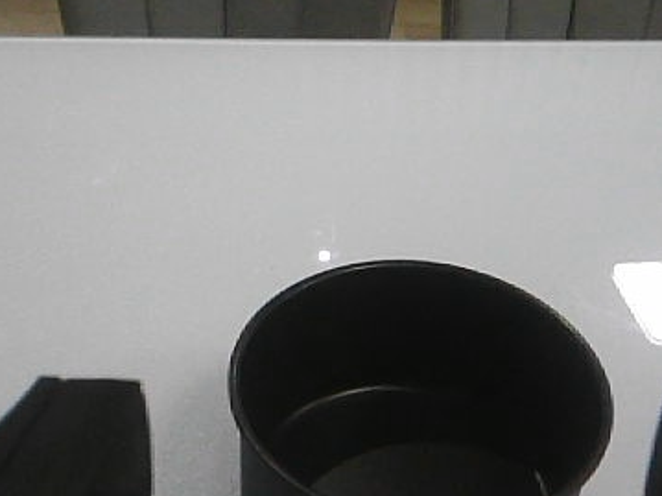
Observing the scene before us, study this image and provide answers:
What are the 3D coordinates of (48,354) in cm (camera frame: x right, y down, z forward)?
(-15.9, 6.1, 52.9)

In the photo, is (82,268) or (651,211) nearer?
(82,268)

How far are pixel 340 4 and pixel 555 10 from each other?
13.30 inches

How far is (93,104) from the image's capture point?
77.0 centimetres

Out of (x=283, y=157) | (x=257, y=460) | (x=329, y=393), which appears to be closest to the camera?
(x=257, y=460)

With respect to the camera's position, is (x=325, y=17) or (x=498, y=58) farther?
(x=325, y=17)

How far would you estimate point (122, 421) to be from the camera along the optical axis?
0.329 ft

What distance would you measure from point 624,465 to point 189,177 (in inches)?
14.86

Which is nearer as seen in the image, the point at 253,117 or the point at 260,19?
the point at 253,117

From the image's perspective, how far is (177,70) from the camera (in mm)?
830

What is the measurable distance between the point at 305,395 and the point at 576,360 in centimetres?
15.1

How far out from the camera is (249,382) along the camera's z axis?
1.403ft

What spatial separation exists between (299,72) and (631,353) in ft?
1.41

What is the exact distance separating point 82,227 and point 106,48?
0.29m

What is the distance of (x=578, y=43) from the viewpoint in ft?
3.07

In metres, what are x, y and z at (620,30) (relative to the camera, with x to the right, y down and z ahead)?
(0.442, -0.332, 1.355)

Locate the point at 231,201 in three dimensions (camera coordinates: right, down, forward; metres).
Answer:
(-0.072, -0.034, 0.664)

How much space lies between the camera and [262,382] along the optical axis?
17.75 inches

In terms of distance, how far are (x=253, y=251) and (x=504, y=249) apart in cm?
17.5

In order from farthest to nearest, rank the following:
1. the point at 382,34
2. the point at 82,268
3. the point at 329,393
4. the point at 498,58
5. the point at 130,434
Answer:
the point at 382,34 → the point at 498,58 → the point at 82,268 → the point at 329,393 → the point at 130,434

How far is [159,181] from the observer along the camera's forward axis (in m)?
0.68

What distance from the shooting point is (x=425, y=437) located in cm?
48.1

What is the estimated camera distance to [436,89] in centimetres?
82.8
